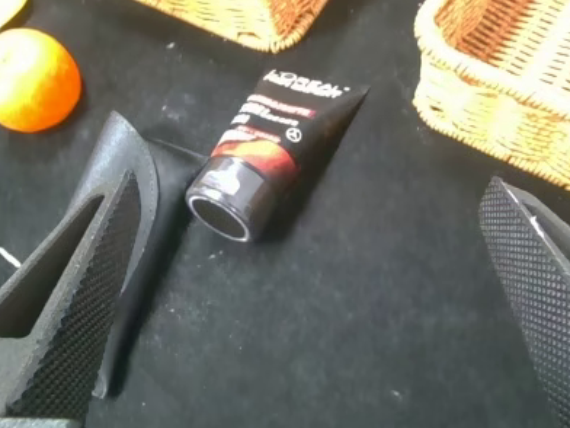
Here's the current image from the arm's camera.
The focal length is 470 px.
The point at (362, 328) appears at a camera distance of 0.260 m.
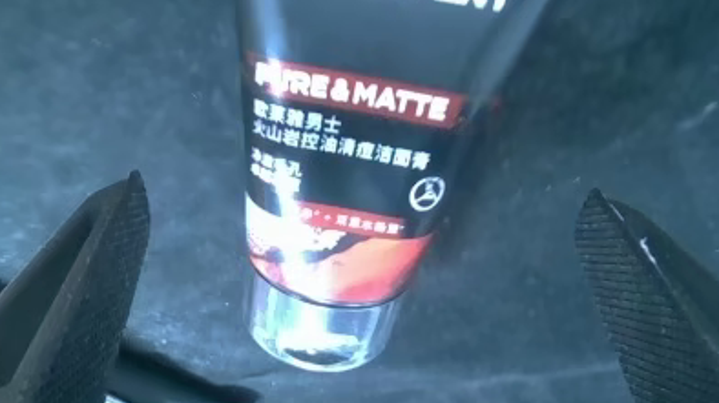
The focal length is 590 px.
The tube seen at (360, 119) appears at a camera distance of 0.136 m.
